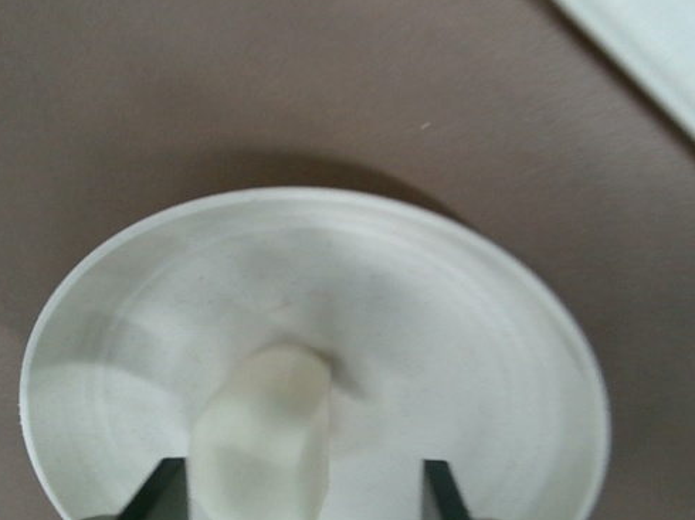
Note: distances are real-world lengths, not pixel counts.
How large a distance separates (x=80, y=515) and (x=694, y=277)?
0.233 metres

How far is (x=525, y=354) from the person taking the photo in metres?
0.178

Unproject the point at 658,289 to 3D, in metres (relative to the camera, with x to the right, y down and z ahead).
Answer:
(0.102, 0.010, 0.181)

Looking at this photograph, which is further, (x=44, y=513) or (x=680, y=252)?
(x=44, y=513)

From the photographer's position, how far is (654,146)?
0.163 m

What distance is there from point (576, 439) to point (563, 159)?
0.092 m

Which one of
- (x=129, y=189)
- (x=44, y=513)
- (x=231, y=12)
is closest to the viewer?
(x=231, y=12)

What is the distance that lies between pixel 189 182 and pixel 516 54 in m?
0.103

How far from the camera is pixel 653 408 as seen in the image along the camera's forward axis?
0.199m

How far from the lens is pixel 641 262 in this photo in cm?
17.7

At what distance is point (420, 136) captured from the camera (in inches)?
6.48

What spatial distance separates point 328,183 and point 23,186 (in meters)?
0.099

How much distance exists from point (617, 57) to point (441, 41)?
4.7cm

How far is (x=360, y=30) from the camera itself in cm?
15.4

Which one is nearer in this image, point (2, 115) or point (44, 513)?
point (2, 115)

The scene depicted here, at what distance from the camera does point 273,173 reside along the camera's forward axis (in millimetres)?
171

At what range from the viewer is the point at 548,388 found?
18.1 centimetres

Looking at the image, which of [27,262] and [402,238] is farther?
[27,262]

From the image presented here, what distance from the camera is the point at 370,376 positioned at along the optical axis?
19.3cm

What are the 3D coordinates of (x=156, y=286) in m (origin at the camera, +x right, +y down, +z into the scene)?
(-0.062, 0.009, 0.177)

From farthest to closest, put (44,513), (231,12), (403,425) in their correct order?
(44,513) > (403,425) > (231,12)

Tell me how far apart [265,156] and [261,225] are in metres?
0.021

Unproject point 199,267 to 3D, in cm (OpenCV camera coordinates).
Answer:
(-4.7, 0.2, 17.4)
